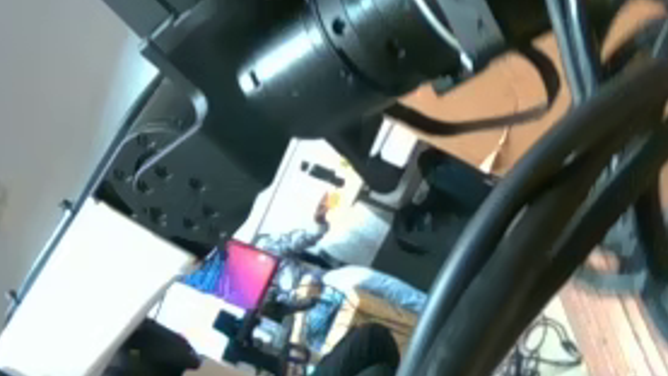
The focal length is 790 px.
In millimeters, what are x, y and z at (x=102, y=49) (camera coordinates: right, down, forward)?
(-1079, -649, 3796)

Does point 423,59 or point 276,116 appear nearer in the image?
point 423,59

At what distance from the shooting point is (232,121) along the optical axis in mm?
286

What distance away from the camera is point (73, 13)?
374.5 cm

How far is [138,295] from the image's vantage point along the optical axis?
1.242 feet

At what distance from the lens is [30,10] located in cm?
374.6

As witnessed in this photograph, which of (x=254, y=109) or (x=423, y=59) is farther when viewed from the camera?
(x=254, y=109)

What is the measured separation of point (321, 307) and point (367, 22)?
323.7 centimetres

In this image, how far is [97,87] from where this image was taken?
385.8cm

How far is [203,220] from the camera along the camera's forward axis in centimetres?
32.0

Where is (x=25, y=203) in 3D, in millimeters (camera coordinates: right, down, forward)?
(-1558, 84, 4097)

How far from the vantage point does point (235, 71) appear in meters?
0.283

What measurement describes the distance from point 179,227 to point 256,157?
58 millimetres

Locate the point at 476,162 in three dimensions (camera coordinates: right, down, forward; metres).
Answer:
(0.185, -0.032, 1.005)

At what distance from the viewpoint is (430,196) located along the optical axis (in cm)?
376.1

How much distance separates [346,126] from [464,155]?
2.411 feet

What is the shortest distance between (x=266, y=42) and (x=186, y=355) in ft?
0.928

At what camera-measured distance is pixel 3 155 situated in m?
4.008

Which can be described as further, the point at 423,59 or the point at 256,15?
the point at 256,15

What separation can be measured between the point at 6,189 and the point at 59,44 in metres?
0.816

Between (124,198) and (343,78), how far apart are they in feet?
0.398
